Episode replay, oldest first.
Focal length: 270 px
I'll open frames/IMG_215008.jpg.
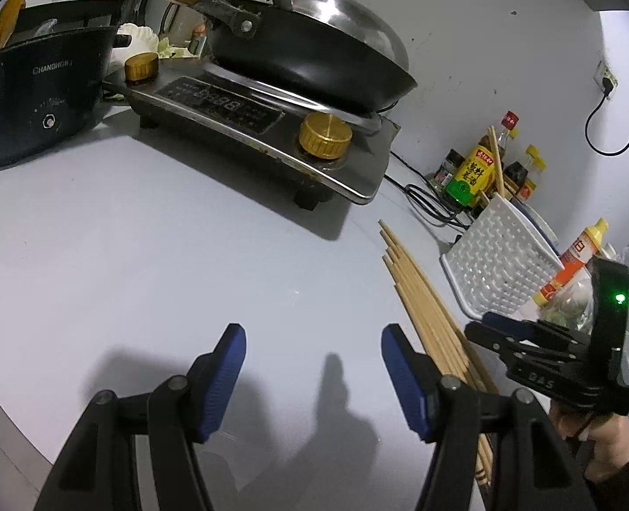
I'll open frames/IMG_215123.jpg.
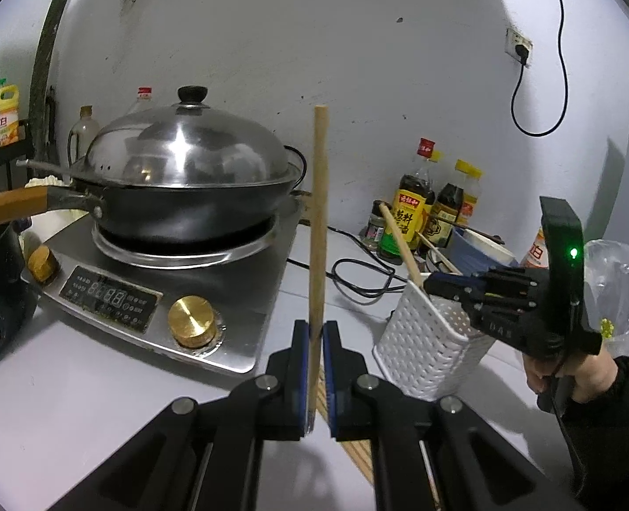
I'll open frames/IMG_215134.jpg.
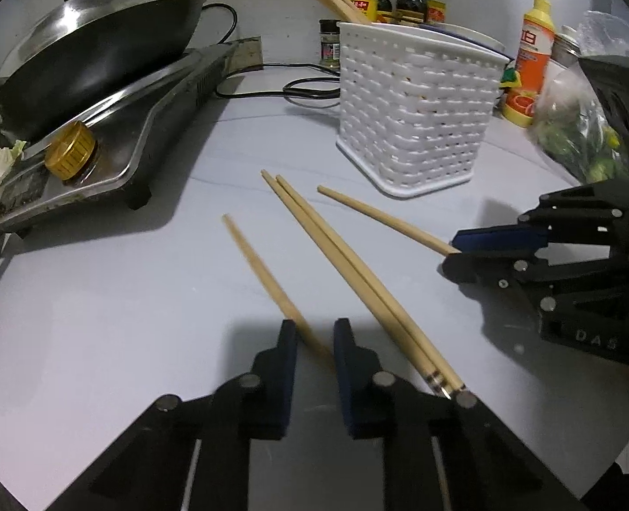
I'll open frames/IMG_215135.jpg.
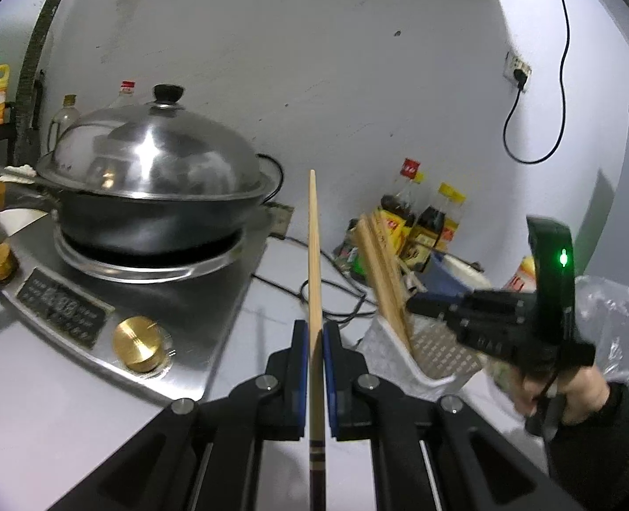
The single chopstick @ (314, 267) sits 6.1 in from the camera.
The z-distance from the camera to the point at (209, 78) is 18.1 in.
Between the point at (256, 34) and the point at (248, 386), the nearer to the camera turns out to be the point at (248, 386).
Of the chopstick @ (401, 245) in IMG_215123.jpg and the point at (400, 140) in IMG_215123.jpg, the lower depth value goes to the chopstick @ (401, 245) in IMG_215123.jpg.
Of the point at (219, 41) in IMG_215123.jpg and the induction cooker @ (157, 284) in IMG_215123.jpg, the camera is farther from the point at (219, 41) in IMG_215123.jpg.
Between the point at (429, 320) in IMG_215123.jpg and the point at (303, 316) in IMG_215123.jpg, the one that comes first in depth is the point at (429, 320) in IMG_215123.jpg.
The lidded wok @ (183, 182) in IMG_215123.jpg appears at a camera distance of 8.9 in.
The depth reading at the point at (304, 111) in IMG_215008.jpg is 9.8 in.
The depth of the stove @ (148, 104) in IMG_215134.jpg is 6.0 in.
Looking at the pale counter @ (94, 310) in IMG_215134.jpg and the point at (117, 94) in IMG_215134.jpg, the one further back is the point at (117, 94) in IMG_215134.jpg.
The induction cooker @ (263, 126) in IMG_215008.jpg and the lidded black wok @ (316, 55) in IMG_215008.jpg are 3.8 in apart.
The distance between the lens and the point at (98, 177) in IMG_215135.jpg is 6.8 in.
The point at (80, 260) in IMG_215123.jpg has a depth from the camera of 9.0 in.
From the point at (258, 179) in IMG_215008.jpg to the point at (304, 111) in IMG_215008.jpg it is 3.4 in.
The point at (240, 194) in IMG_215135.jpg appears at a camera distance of 10.3 in.
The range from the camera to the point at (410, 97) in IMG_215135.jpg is 19.2 in.
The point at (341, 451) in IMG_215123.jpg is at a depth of 7.9 in.
